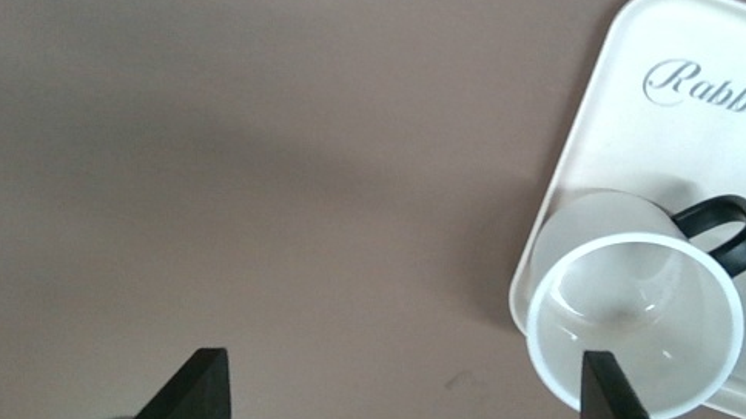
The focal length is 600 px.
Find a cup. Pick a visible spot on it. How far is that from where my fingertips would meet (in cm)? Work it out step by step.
Where the fingertips would meet: at (405, 383), depth ≈ 16.4 cm
Cup: at (628, 288), depth ≈ 35.1 cm
Ahead = object depth - fingertip depth = 35.1 - 16.4 = 18.7 cm
Right of the fingertips ≈ 12.0 cm
Down from the fingertips ≈ 1.5 cm
Total distance = √(ahead² + right² + down²) = √(18.7² + 12.0² + 1.5²) = 22.3 cm
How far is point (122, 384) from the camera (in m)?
0.412
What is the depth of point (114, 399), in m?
0.415
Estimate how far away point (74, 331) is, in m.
0.407
